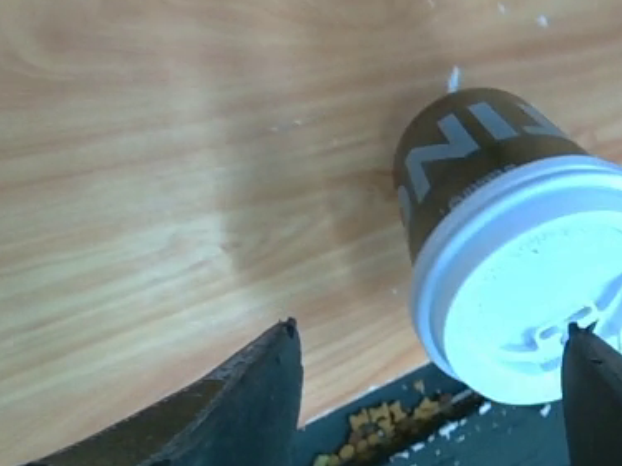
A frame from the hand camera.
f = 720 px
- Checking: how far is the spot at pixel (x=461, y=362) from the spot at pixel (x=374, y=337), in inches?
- about 3.7 in
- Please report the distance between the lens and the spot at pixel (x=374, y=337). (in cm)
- about 30.7 cm
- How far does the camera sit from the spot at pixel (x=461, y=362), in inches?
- about 8.5 in
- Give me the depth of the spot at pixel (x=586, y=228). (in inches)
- about 7.7 in
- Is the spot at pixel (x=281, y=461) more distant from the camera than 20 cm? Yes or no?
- no
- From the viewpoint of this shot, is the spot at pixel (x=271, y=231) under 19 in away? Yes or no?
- yes
